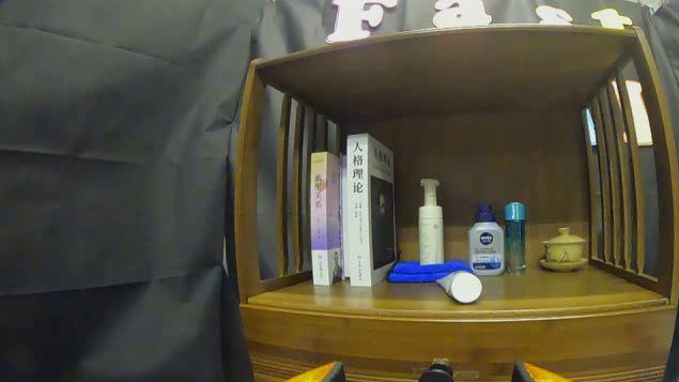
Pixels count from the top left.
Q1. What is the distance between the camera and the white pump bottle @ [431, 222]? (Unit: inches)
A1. About 23.3in

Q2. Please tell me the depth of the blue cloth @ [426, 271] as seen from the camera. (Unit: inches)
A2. About 20.6in

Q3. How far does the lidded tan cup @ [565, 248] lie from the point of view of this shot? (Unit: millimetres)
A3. About 487mm

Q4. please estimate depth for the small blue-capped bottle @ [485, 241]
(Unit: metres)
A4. About 0.540m

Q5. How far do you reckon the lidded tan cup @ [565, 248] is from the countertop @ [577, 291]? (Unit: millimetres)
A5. About 159mm

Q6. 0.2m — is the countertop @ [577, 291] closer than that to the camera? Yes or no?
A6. No

